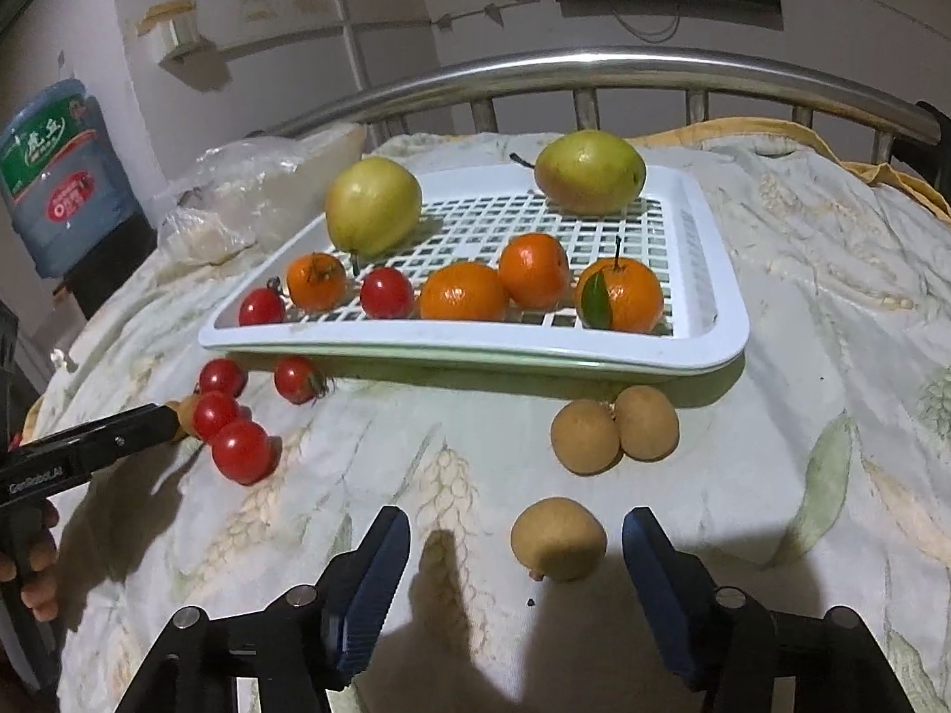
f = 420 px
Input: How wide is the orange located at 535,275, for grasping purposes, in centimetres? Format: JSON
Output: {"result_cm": 3.4}
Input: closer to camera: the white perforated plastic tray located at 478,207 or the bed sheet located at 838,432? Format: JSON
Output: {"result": "bed sheet"}
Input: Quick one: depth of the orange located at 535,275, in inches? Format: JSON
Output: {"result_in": 7.3}
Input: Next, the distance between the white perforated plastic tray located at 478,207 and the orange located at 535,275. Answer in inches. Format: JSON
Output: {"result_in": 6.9}
